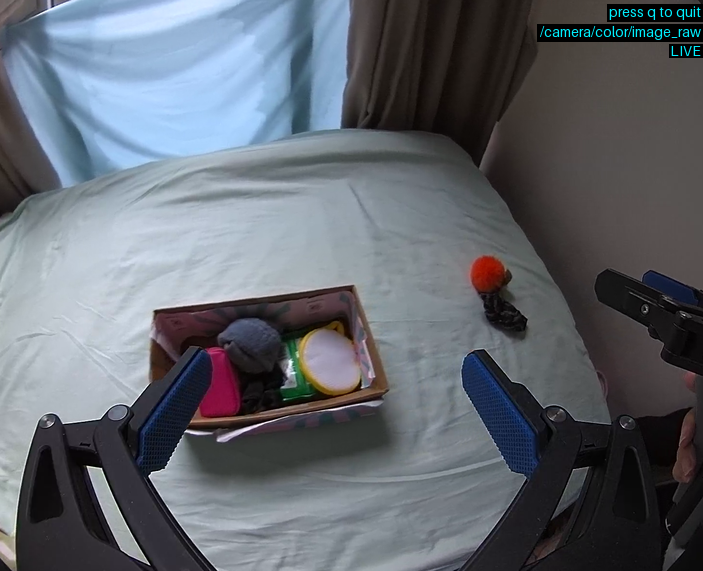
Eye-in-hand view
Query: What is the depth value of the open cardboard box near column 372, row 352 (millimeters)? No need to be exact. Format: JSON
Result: {"result_mm": 399}
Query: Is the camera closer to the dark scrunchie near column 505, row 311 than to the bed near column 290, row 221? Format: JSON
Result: {"result": true}
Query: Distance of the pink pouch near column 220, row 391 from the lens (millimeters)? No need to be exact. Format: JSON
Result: {"result_mm": 364}
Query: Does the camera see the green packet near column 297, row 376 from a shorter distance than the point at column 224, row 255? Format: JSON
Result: {"result": true}
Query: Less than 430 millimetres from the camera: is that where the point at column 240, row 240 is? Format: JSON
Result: {"result": false}
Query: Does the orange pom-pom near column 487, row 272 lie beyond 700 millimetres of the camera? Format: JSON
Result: {"result": false}
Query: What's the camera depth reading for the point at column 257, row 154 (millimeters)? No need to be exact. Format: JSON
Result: {"result_mm": 690}
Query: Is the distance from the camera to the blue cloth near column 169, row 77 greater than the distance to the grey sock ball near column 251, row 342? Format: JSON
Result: {"result": true}
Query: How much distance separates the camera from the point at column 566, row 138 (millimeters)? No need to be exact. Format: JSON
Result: {"result_mm": 576}
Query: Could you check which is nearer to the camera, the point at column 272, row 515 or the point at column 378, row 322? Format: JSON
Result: {"result": "point at column 272, row 515"}
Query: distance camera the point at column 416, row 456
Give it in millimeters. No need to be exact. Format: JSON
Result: {"result_mm": 394}
